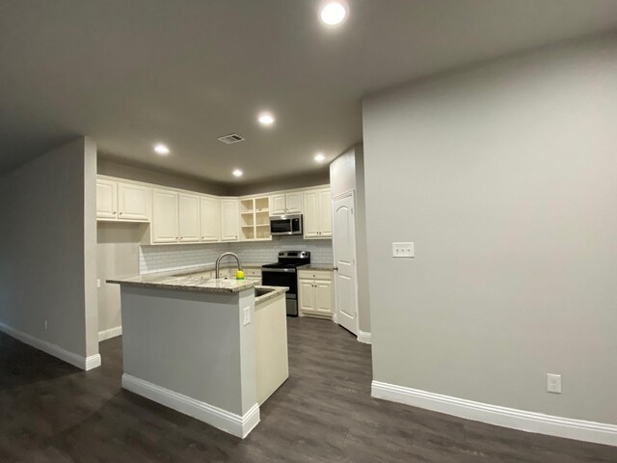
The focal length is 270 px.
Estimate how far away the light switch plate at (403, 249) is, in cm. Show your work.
Opposite edges: (392, 249), (414, 249)
Real size ≈ 19.1 cm
Size in the image = 414 − 392 = 22 px
Depth = focal length × real size / size in the image = 270 × 19.1 / 22 = 234.4 cm
